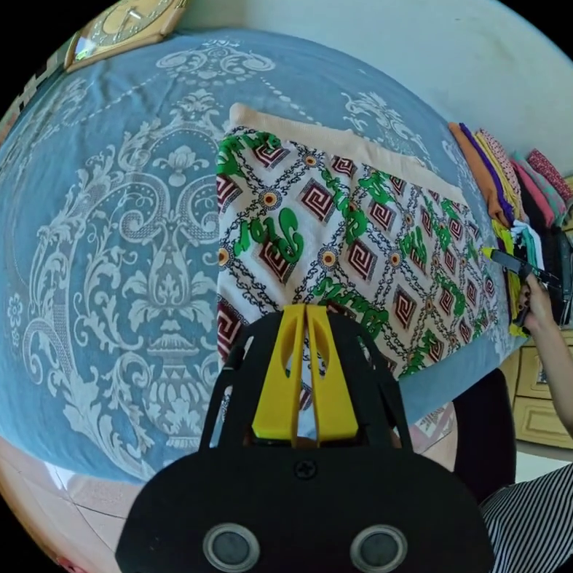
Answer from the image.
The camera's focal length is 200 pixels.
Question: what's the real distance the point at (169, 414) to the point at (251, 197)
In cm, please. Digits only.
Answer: 26.9

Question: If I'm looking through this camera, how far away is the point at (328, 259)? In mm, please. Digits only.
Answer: 256

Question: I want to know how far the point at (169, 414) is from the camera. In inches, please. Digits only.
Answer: 6.8

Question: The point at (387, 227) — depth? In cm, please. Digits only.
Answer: 30.7

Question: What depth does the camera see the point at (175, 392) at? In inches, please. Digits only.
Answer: 7.2

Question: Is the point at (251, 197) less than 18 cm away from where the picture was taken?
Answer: No.

